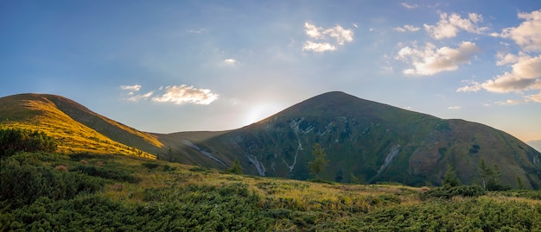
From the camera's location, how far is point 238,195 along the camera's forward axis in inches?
805

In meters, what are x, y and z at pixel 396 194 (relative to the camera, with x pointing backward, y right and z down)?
(-31.16, 13.40, 8.38)

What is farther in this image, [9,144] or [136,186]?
[9,144]

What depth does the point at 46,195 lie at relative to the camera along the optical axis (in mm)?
13398

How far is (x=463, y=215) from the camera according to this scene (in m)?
14.6

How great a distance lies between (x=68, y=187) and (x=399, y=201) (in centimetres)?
2296

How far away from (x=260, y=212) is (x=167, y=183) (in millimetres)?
13984

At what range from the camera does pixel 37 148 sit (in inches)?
1533

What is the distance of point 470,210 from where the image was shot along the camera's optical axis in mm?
15391

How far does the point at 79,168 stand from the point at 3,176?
16.0 meters

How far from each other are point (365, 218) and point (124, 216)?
39.5 ft

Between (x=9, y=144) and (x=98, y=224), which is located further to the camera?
(x=9, y=144)

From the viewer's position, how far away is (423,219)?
1486cm

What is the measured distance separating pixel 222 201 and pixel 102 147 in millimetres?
62622

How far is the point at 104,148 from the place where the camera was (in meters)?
65.9

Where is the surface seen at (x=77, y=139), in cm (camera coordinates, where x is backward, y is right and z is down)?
(-6838, -4518, 546)

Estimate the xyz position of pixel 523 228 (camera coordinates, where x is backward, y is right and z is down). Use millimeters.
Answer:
(-12594, 10891, 4841)

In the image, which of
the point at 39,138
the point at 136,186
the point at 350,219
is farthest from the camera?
the point at 39,138

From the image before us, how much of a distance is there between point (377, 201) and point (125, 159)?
4344 cm

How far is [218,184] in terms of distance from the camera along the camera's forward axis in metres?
26.7

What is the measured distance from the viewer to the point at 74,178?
693 inches

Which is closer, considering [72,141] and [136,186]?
[136,186]

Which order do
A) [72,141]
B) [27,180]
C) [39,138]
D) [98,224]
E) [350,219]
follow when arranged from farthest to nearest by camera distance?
[72,141], [39,138], [350,219], [27,180], [98,224]
